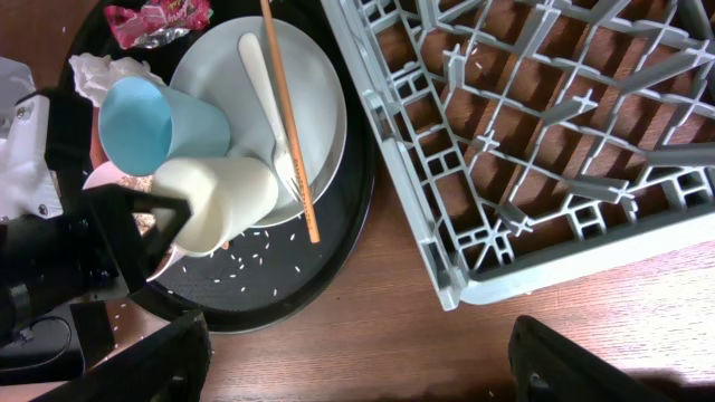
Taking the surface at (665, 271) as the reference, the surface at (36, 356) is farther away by 17.8 centimeters.
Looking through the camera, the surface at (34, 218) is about 20.7 centimeters away.
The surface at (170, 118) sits 28.7 centimeters from the camera.
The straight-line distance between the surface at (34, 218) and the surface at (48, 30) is 33.0 centimeters.
